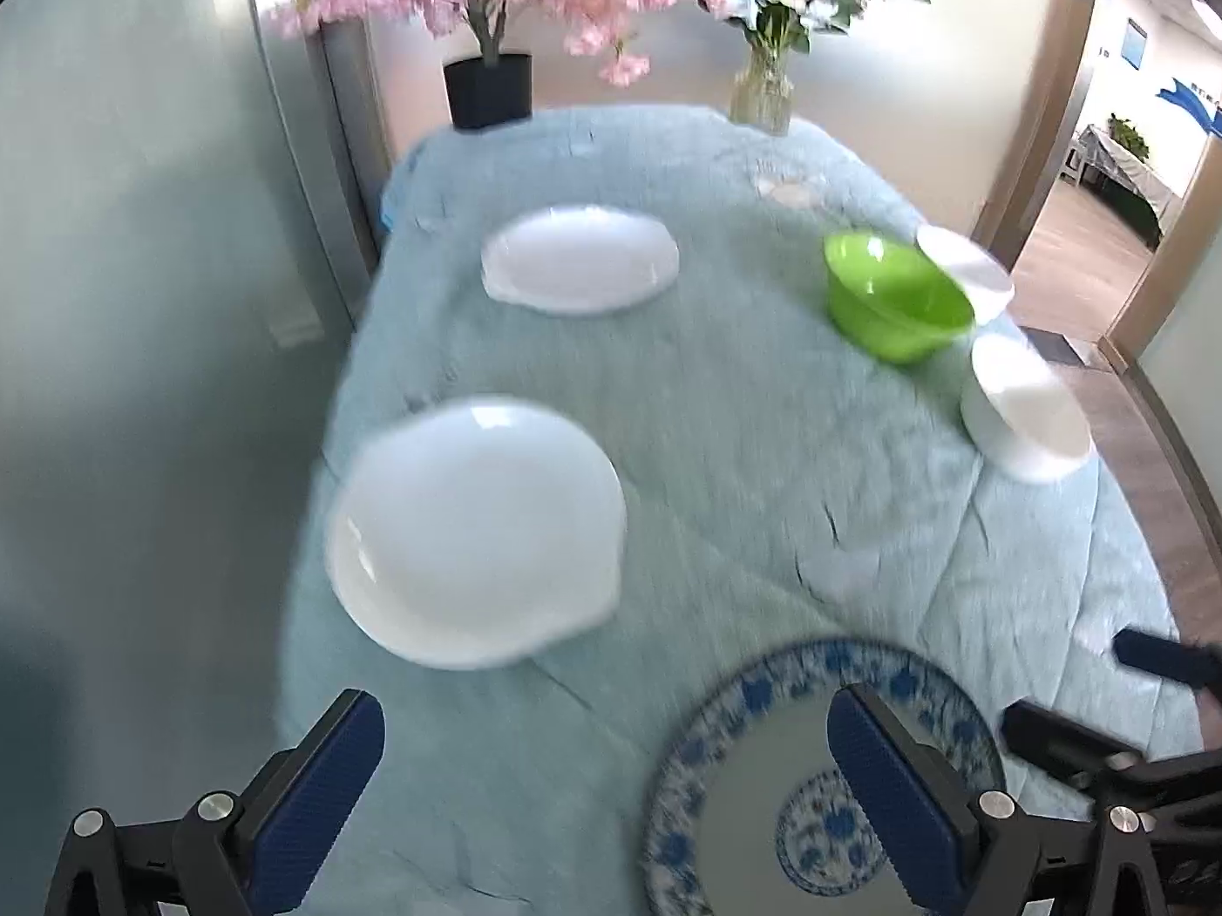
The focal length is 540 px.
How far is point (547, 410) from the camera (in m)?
0.303
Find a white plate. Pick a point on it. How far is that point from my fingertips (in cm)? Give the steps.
Where the fingertips would meet: pixel (600, 672), depth ≈ 13.1 cm
White plate: pixel (478, 520), depth ≈ 27.1 cm
Ahead = object depth - fingertip depth = 27.1 - 13.1 = 14.0 cm
Right of the fingertips ≈ -6.2 cm
Down from the fingertips ≈ -4.1 cm
Distance = sqrt(ahead^2 + right^2 + down^2) = sqrt(14.0^2 + (-6.2)^2 + (-4.1)^2) = 15.9 cm
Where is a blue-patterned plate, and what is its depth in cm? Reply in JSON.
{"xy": [798, 878], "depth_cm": 19.2}
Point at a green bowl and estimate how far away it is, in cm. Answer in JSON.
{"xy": [914, 292], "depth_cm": 33.6}
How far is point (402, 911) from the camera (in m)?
0.182
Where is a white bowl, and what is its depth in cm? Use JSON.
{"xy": [977, 272], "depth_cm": 35.1}
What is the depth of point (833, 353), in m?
0.333
